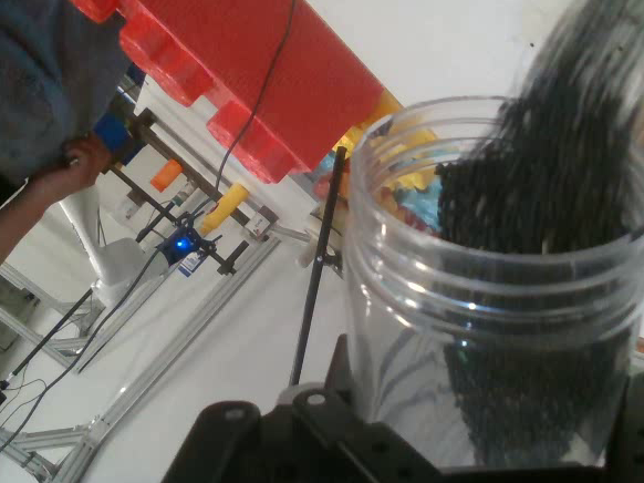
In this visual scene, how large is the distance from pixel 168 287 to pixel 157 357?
68.1 centimetres

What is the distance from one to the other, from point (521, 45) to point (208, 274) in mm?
2555

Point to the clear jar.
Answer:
[505, 289]

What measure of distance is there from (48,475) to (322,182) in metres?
1.972

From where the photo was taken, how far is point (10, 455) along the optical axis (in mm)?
2573

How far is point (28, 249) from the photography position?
3.973 metres

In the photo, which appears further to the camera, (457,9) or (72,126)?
(72,126)

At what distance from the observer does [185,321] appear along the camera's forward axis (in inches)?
102.49

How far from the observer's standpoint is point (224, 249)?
267.5 cm

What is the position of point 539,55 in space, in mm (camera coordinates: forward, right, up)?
(399, 129, 110)

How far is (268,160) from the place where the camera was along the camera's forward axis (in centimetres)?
85.5

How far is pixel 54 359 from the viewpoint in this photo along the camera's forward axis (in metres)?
3.352

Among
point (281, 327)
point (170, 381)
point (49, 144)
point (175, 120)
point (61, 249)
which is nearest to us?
point (49, 144)

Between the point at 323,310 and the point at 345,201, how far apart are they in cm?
83.3

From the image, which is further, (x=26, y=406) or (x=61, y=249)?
(x=61, y=249)

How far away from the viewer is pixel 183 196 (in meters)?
1.994

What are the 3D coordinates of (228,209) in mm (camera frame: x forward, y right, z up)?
(1930, -269, 91)

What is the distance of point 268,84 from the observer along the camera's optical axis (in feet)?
2.712
